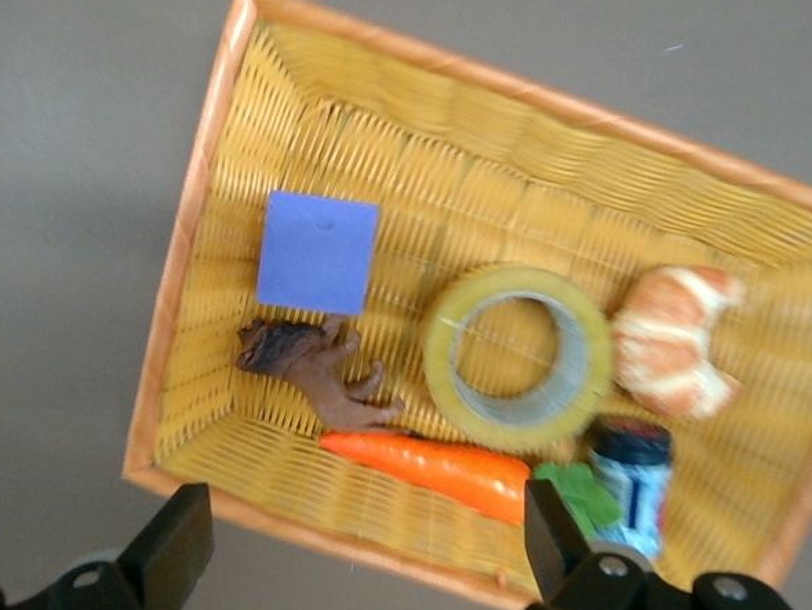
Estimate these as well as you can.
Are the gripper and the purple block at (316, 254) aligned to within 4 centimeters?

nope

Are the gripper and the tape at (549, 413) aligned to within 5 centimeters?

nope

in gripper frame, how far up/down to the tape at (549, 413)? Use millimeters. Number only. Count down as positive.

32

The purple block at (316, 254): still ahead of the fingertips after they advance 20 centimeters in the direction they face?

nope

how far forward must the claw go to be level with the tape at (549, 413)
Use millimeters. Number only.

159

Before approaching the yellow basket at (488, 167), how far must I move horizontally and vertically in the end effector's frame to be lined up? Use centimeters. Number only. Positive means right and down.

[6.7, -12.0]

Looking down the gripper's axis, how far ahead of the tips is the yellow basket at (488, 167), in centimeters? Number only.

19.4

